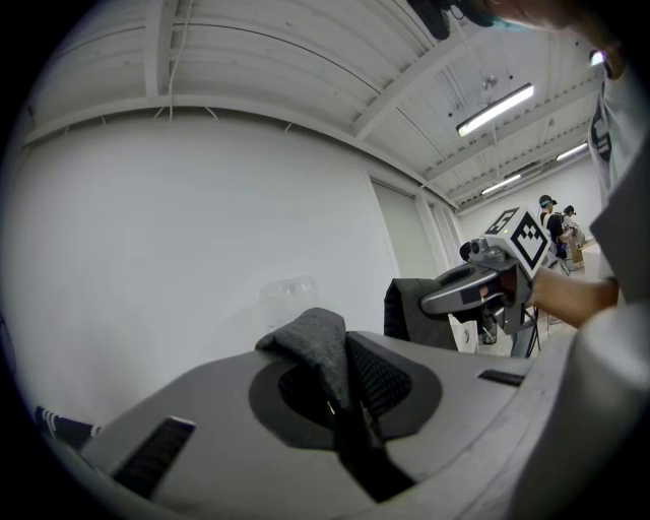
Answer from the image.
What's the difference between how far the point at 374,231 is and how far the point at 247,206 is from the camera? roughly 22.3 inches
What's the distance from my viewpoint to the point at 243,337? roughly 24.2 inches
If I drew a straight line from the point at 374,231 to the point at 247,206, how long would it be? roughly 41.5 inches
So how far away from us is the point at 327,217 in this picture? roughly 43.8 inches
